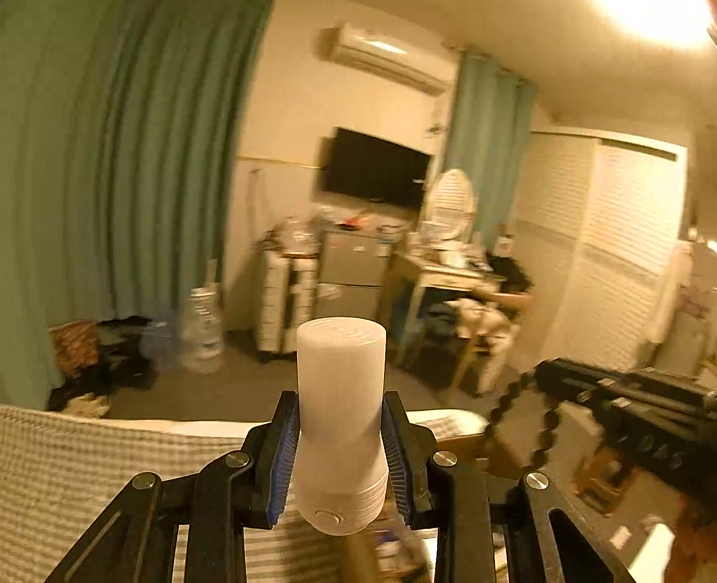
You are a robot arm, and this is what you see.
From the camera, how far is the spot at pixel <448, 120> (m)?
2.01 meters
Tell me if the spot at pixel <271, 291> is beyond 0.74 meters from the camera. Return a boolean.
True
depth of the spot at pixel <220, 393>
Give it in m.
1.37 meters
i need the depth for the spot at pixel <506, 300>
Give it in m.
1.46 meters
